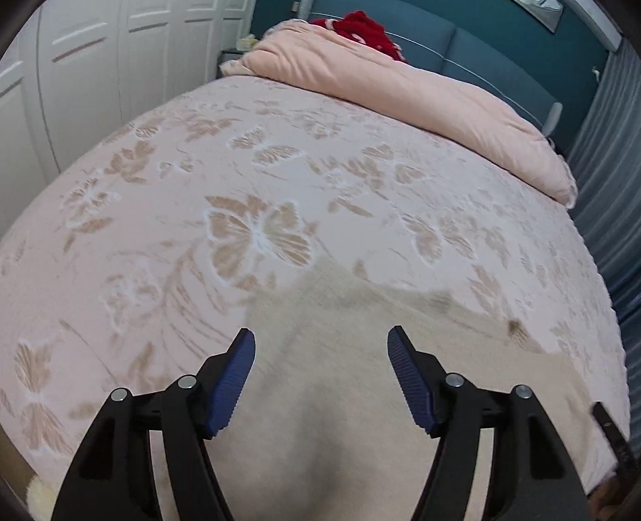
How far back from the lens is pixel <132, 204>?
That's 25.4 centimeters.
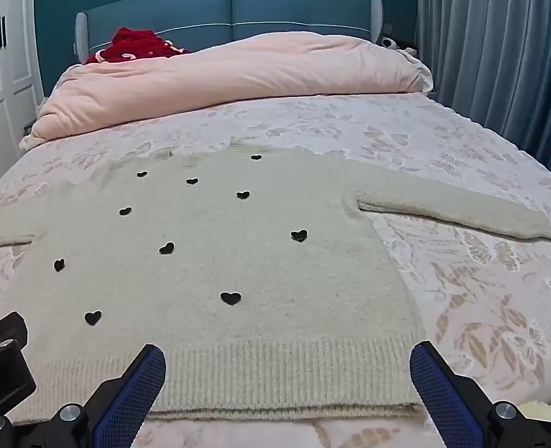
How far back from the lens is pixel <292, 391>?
That's 21.6 centimeters.
